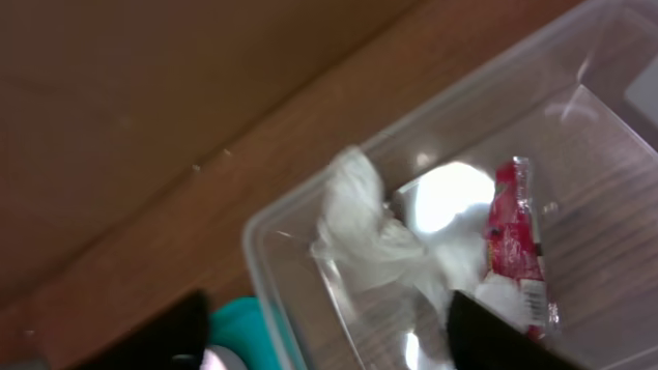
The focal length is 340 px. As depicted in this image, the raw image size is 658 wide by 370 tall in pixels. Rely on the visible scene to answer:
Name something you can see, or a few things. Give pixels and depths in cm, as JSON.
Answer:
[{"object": "small red wrapper", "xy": [516, 237], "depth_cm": 23.8}, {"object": "crumpled white napkin", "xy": [360, 223], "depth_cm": 26.6}]

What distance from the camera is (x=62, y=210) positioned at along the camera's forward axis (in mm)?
398

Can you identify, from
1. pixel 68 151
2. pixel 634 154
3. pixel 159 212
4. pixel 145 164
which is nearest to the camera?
pixel 634 154

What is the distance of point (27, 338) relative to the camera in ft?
1.612

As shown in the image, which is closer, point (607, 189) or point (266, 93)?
point (607, 189)

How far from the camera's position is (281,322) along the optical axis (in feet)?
0.799

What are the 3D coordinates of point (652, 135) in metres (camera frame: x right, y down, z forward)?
(0.244, -0.038, 0.253)

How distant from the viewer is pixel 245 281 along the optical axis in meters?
0.375

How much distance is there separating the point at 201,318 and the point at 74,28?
270 millimetres

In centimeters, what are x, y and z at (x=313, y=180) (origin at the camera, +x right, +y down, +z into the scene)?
(-1.2, -0.3, 26.0)

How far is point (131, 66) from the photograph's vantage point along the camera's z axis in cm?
29.0

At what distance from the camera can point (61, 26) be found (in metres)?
0.241

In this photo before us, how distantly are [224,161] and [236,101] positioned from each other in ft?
0.300

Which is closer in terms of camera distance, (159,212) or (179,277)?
(179,277)

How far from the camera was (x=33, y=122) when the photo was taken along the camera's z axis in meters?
0.290

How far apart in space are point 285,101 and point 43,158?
0.257 m

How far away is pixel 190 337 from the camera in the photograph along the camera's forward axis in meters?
0.078

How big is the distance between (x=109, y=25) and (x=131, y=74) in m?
0.048
